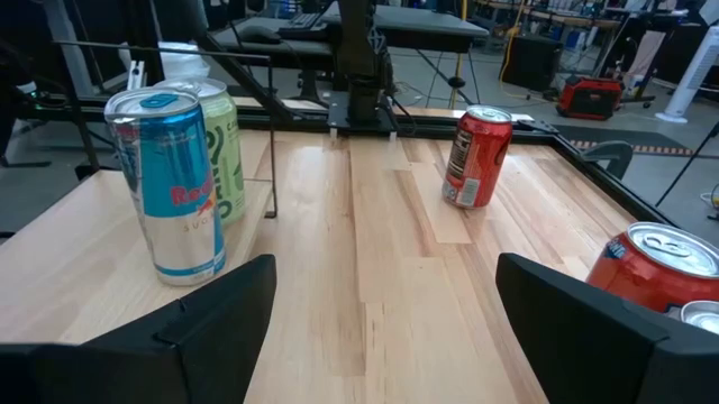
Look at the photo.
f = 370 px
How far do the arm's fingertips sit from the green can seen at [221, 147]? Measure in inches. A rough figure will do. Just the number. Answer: 9
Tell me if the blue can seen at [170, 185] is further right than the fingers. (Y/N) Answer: N.
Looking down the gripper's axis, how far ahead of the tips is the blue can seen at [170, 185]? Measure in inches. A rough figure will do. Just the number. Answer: 5
